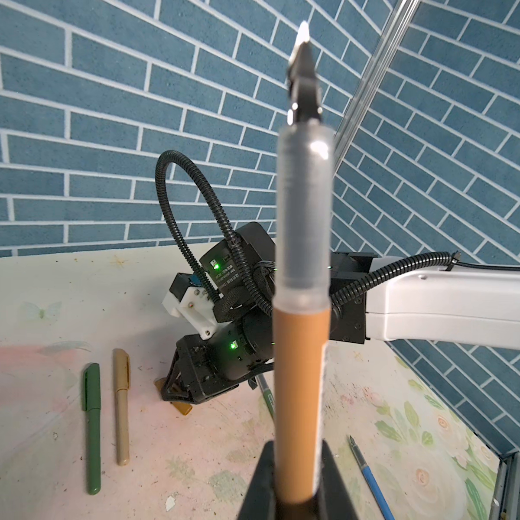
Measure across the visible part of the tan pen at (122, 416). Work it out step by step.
Actual span ~ 13.8 cm
Edges: (121, 348), (124, 465)
Span in the image = sqrt((124 - 121)**2 + (465 - 348)**2) = 117 px
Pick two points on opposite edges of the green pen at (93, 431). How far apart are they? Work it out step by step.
Actual span ~ 13.7 cm
Edges: (91, 364), (95, 494)
Span in the image = sqrt((95 - 91)**2 + (494 - 364)**2) = 130 px
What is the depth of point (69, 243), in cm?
48.4
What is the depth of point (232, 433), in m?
0.389
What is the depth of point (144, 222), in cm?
55.0
